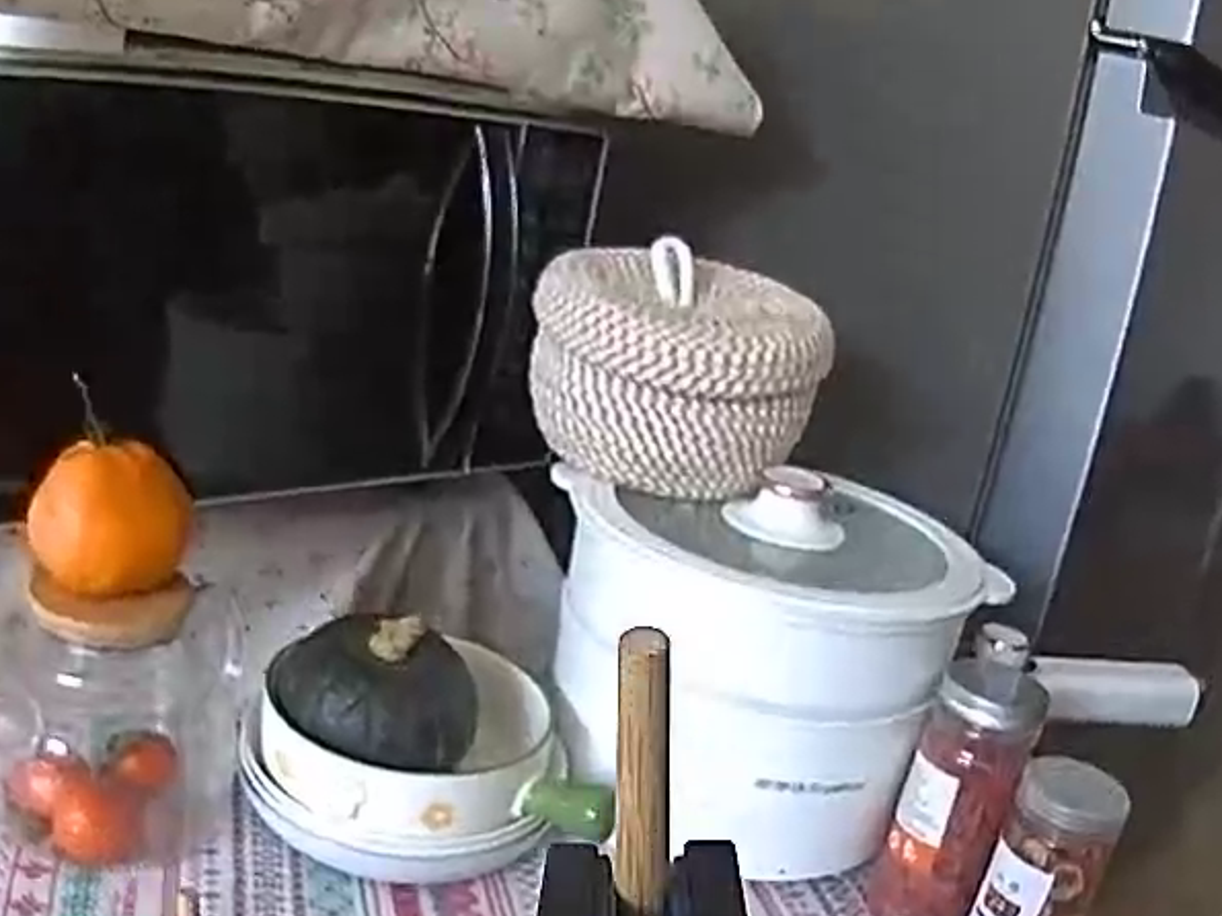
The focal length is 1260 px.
Question: Not the length, the width: how wide is the squash at (368,689), in centimeters?
Answer: 10.5

Question: Estimate the distance between the camera and the squash at (368,689). Use centimeters.
Answer: 60.3

